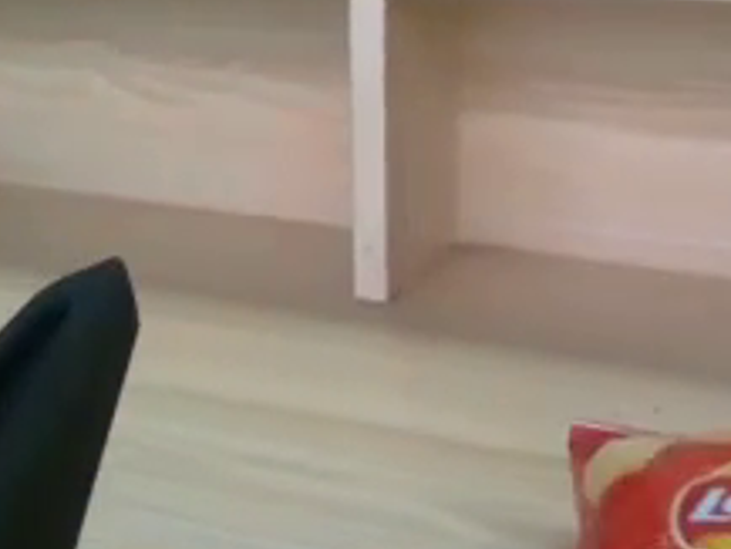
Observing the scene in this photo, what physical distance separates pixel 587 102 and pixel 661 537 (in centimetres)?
35.7

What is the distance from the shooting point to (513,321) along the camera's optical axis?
0.531 m

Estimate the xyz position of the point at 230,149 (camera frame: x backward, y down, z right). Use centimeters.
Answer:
(-70.0, -7.6, -8.1)

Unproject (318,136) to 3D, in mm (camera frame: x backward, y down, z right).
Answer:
(-668, -81, -26)

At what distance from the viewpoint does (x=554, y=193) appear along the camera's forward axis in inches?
23.66

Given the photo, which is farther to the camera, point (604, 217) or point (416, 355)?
point (604, 217)

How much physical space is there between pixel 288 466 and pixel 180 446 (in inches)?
1.83

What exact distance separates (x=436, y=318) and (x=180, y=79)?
0.260 meters

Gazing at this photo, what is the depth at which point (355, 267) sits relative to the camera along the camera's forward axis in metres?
0.609

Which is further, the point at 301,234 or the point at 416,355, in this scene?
the point at 301,234

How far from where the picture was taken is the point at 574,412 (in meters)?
0.446

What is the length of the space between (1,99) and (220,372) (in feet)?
1.197

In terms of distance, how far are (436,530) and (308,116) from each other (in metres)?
0.347

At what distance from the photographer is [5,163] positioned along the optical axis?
30.98 inches

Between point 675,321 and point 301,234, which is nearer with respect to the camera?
point 675,321

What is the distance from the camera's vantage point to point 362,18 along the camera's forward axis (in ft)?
1.735

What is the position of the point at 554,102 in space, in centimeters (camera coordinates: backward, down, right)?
(-58.4, -9.1, 10.2)

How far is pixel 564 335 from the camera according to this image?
0.516m

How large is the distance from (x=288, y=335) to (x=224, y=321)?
0.036 m

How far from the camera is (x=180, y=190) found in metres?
0.726

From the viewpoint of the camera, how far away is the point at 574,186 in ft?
1.953
